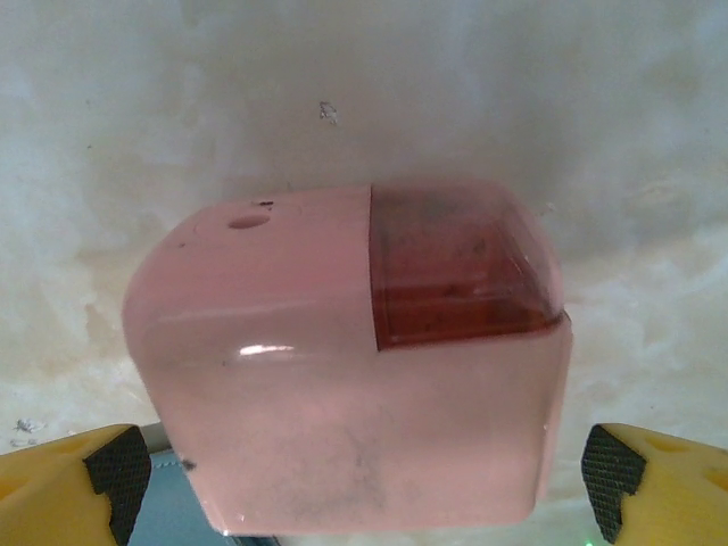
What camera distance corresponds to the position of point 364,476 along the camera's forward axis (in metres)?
0.09

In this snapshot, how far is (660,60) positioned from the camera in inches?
4.02

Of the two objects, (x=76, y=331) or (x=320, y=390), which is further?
(x=76, y=331)

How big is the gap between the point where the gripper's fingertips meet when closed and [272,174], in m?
0.07

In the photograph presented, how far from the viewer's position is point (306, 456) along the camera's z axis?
3.26 inches

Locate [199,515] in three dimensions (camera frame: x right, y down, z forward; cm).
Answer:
(-5.7, 8.3, 15.4)

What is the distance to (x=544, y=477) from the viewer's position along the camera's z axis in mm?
90

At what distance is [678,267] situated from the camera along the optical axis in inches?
4.96

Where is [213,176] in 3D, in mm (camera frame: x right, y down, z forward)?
(-39, -26, 116)

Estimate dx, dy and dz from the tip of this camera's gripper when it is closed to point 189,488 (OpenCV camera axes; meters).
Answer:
(-0.059, 0.036, 0.056)

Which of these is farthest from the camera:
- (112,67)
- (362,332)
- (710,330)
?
(710,330)

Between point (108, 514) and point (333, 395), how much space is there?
4.8 cm

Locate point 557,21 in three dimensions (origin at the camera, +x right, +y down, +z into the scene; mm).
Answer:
(43, -57, 99)

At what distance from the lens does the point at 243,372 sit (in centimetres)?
7.4

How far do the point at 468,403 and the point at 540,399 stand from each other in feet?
0.04

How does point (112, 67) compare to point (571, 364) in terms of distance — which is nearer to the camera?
point (112, 67)

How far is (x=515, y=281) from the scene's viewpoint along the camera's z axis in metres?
0.07

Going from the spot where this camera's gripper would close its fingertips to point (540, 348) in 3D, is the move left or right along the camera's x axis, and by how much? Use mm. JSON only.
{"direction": "right", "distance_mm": 28}

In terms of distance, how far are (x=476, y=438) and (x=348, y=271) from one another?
0.04 meters

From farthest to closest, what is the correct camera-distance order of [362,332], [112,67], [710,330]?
[710,330], [112,67], [362,332]

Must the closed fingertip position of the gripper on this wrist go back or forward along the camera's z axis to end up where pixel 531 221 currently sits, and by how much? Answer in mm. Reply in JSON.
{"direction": "forward", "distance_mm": 26}

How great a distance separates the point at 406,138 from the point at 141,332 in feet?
0.24

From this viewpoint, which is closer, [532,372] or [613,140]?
[532,372]

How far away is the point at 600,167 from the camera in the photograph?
0.372ft

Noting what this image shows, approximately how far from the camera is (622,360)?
14.1 cm

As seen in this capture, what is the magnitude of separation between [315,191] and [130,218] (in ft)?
0.17

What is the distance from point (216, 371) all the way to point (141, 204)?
6.7cm
